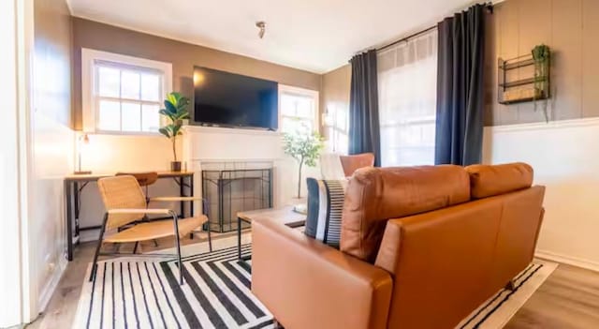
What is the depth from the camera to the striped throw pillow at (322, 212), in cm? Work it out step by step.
Edges: (329, 179), (324, 243)
True span parallel to the image plane ≈ 27.9 cm
Span in pixels = sqrt((329 - 324)^2 + (243 - 179)^2) = 64 px
Focal length ≈ 290 px
Distance from the camera = focal length * true span / span in pixels = 290 * 27.9 / 64 = 126.4 cm
